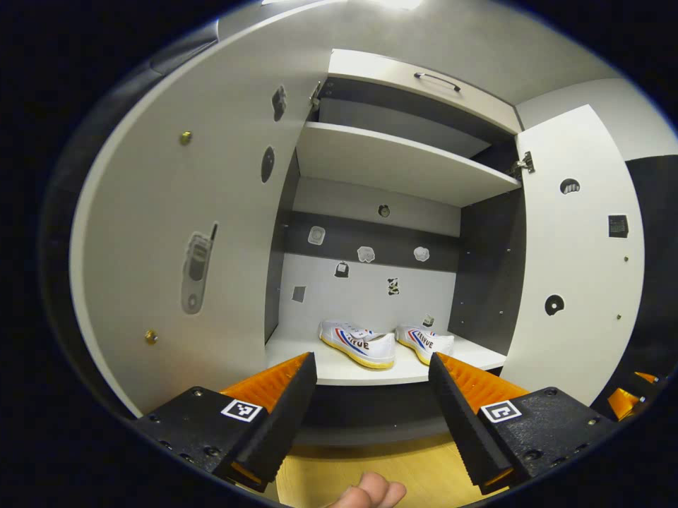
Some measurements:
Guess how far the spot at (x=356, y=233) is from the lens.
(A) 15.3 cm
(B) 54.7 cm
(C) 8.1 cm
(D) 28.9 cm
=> (B)
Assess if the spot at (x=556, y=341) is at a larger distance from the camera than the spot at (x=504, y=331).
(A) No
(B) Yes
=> (A)
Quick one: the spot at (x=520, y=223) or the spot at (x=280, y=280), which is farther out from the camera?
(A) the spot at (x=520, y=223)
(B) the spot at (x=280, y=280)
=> (B)
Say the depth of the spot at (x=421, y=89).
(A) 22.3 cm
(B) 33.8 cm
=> (B)
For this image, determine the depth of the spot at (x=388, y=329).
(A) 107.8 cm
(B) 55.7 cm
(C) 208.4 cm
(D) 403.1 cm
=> (B)
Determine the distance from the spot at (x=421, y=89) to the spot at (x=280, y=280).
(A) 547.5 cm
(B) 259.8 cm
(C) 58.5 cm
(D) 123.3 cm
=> (C)
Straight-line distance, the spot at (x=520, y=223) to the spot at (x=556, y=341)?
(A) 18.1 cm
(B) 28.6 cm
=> (B)
